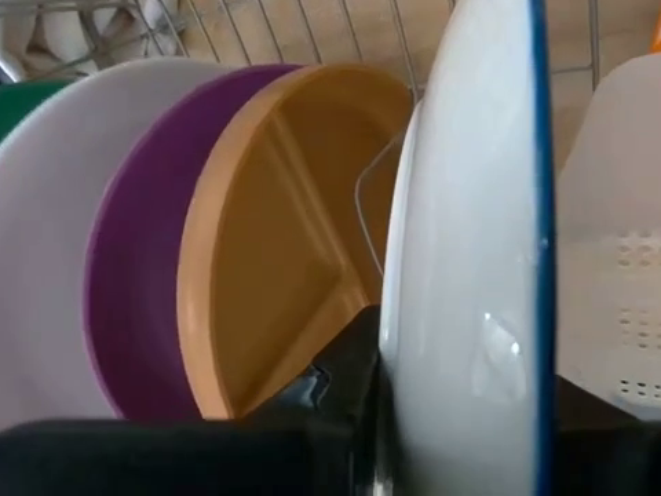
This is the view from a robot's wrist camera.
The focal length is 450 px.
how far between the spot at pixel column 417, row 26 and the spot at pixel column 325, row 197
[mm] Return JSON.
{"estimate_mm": 95}
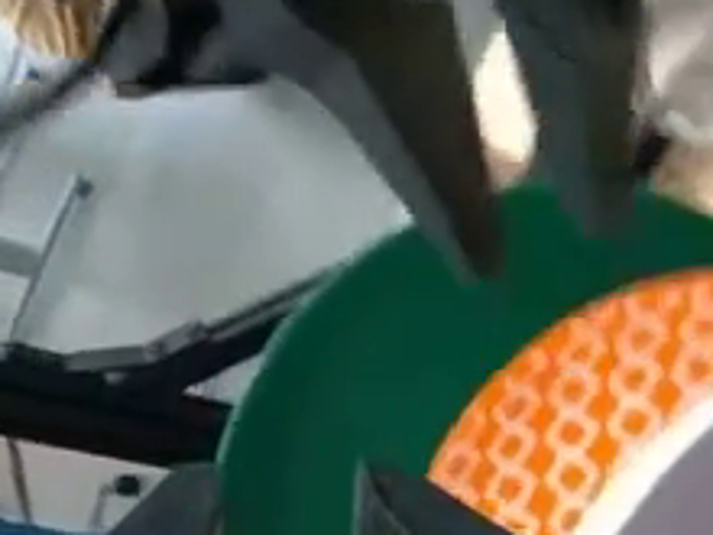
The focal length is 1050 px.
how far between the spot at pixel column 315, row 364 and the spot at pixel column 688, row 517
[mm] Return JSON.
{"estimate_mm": 155}
